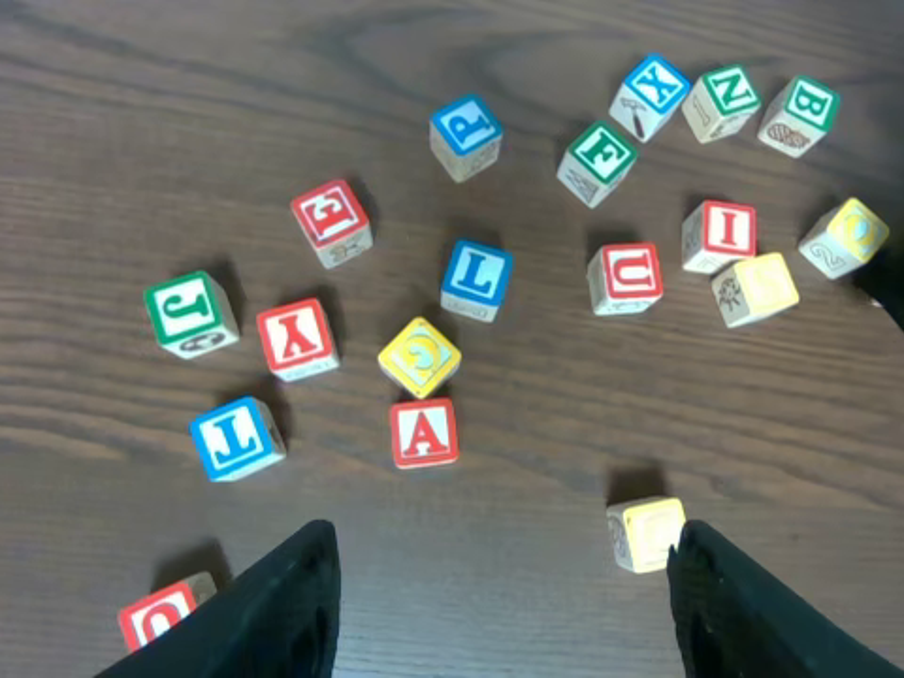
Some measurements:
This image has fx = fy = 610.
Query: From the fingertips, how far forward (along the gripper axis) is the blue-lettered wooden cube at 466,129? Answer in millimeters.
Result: 273 mm from the fingertips.
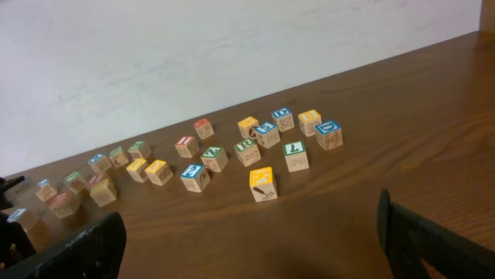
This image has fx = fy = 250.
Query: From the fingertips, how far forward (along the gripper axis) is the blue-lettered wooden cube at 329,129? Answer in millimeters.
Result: 273 mm from the fingertips.
